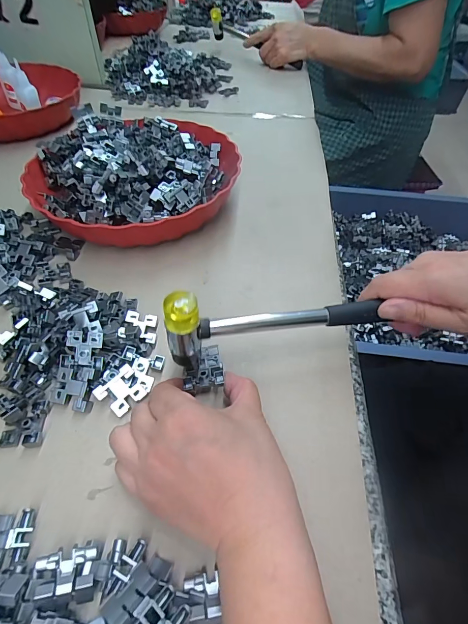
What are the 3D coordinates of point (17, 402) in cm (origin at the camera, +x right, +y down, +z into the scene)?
(-15.9, 6.6, 25.3)

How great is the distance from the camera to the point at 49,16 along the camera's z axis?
0.652 meters

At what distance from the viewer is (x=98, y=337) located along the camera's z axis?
27.3cm

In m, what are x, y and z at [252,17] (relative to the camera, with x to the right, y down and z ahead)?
(0.063, -1.004, 1.174)

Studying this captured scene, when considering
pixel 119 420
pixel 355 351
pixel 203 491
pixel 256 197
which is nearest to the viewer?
pixel 203 491

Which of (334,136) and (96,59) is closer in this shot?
(96,59)

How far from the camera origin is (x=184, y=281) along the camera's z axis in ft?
1.131

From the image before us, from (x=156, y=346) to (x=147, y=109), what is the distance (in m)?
0.545

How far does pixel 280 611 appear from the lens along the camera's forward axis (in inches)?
5.75

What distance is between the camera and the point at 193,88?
673 mm

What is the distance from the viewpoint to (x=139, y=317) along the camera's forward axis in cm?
30.3

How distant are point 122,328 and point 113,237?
0.349 ft

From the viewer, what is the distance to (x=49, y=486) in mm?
227

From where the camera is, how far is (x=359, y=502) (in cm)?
22.4

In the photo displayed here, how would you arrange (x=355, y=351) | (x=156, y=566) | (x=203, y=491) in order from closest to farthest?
(x=203, y=491) < (x=156, y=566) < (x=355, y=351)

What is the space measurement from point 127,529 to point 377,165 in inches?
36.45

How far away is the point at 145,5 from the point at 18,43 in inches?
16.27

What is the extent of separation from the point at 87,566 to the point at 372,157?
933 millimetres

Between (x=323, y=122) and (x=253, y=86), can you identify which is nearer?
(x=253, y=86)

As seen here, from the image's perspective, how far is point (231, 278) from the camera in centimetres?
35.2

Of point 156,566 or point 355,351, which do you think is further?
point 355,351

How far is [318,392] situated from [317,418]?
0.80 inches

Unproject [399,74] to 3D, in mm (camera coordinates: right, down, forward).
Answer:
(339, -486, 705)
